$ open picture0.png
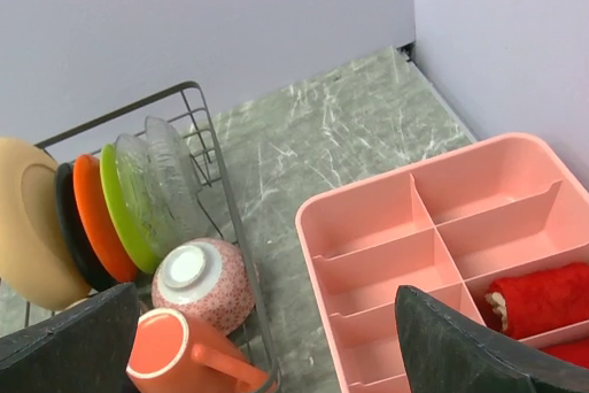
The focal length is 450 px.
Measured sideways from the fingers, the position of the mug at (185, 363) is 64 mm to the left.
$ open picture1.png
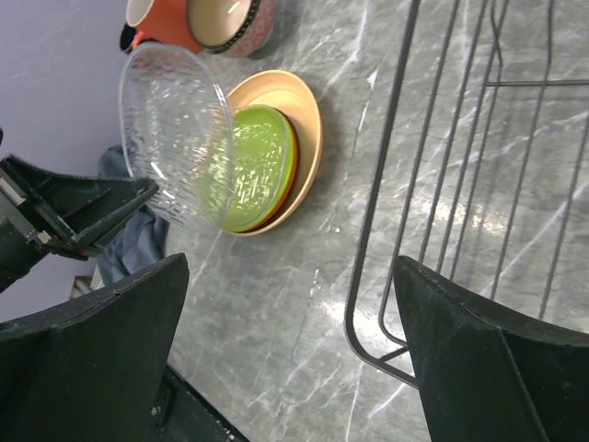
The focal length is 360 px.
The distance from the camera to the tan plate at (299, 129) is 402 mm.
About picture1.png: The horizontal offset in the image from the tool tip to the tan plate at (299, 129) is 1 mm to the right.
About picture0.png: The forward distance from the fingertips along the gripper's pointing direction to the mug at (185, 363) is 61 mm.
